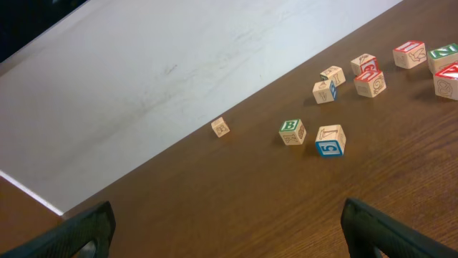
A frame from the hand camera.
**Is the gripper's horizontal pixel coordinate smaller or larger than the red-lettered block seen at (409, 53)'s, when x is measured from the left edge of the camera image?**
Smaller

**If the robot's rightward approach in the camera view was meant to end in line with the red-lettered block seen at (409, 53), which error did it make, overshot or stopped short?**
Stopped short

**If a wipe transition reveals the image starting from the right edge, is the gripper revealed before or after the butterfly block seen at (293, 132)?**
After

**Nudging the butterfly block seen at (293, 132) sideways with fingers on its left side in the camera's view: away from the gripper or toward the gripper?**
Away from the gripper

